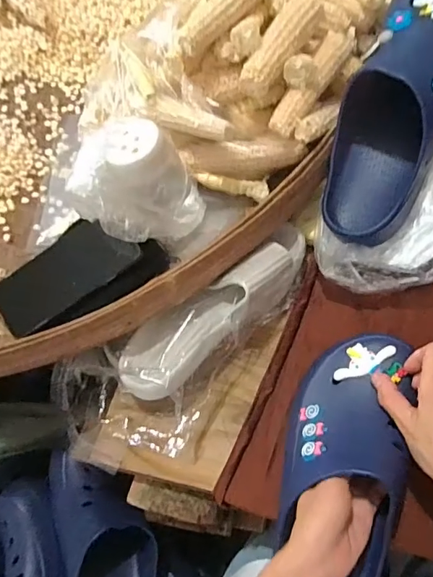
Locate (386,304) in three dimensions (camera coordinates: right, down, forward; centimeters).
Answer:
(20.7, 2.0, 54.4)

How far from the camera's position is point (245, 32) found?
1.615 feet

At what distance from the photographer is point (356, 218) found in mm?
520

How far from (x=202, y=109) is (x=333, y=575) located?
0.46 meters

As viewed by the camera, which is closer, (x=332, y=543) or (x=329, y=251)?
(x=332, y=543)

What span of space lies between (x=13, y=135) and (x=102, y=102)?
156mm

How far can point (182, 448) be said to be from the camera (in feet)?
1.64

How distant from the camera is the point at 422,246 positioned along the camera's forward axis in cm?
50.1

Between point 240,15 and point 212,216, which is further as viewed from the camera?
point 212,216

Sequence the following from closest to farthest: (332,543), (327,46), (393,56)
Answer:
(332,543) → (393,56) → (327,46)

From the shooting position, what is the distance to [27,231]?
64.8 centimetres

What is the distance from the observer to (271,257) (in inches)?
20.44

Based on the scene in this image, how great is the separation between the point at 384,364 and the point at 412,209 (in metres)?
0.19

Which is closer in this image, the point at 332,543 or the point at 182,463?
the point at 332,543

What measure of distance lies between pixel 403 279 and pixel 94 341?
34.2 cm

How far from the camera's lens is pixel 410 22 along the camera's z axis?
1.673 ft

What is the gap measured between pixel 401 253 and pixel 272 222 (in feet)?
0.49

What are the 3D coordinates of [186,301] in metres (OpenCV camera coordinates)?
(-0.030, 0.016, 0.514)

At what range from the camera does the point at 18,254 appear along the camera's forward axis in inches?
24.81

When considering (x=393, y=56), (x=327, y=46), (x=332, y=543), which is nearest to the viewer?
(x=332, y=543)

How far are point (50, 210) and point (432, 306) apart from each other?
0.50m

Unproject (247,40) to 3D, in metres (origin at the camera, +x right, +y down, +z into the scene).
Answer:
(0.035, -0.251, 0.494)

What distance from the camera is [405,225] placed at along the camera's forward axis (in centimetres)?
52.4
